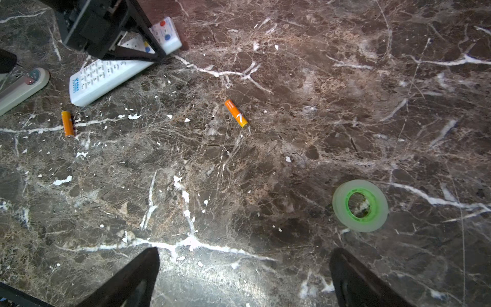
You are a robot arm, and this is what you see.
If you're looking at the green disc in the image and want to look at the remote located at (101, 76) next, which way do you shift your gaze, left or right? Left
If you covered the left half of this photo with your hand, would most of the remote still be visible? No
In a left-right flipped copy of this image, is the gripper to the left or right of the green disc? Right
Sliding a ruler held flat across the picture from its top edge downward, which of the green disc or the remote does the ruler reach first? The remote
